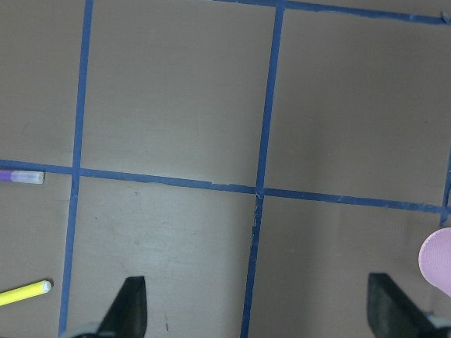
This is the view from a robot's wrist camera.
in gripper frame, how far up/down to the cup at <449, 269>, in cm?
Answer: You'd move 11.0 centimeters down.
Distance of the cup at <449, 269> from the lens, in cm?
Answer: About 43.0 centimeters.
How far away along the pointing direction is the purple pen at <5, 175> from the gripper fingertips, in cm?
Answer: Looks like 30.7 centimeters.
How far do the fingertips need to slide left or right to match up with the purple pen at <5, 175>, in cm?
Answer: Just about 29.9 centimeters left.
